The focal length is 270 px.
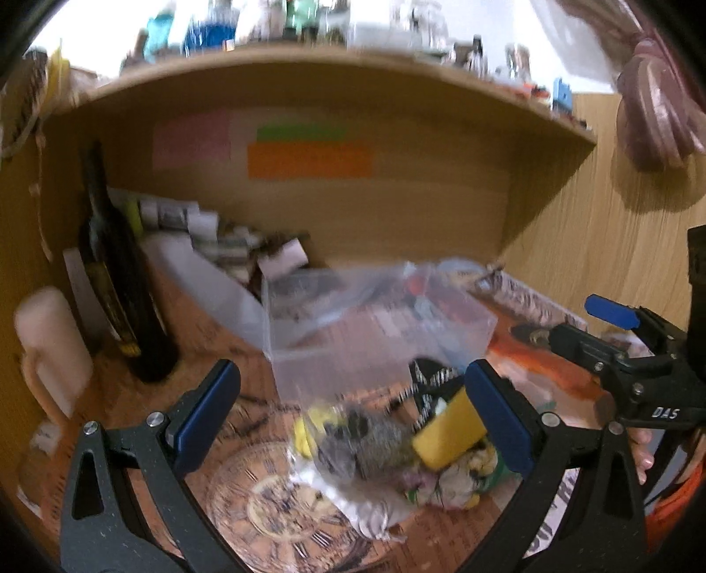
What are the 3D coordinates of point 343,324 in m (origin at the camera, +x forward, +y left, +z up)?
(0.387, 0.013, -0.056)

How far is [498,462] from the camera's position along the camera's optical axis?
0.494ft

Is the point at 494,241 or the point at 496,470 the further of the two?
the point at 494,241

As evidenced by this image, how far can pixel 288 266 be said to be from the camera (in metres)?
0.398

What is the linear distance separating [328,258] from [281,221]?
10.9 cm

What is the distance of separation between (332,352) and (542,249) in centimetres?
44.4

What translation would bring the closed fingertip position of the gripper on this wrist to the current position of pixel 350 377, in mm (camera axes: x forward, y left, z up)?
(129, 2, -58)

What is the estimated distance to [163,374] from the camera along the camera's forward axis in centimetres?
25.7

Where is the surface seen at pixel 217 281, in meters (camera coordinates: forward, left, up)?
(0.317, 0.173, 0.004)

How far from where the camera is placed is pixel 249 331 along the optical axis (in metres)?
0.344

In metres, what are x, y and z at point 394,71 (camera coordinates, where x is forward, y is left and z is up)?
(0.192, -0.039, 0.199)

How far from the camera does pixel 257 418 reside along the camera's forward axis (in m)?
0.232

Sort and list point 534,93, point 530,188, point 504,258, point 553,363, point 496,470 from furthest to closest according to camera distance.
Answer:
point 504,258 > point 530,188 > point 553,363 > point 534,93 > point 496,470

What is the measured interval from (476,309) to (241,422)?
29.5 cm

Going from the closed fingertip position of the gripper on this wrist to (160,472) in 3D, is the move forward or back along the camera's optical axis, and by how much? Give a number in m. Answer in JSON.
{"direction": "back", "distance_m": 0.089}

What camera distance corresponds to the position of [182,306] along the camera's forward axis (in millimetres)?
269

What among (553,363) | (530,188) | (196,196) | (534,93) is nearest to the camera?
(534,93)

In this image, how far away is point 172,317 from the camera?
11.02 inches

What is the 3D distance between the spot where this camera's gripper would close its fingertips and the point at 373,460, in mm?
85

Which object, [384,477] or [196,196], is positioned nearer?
[384,477]

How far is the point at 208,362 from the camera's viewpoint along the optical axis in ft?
0.939

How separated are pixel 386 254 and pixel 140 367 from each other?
44.5 cm

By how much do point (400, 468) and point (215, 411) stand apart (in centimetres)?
14.7

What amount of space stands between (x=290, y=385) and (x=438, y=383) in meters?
0.136

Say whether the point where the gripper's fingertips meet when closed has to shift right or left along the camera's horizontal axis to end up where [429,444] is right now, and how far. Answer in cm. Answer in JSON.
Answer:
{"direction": "right", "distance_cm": 5.1}

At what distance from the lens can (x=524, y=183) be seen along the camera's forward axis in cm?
44.3

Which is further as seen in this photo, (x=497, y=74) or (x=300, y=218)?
(x=300, y=218)
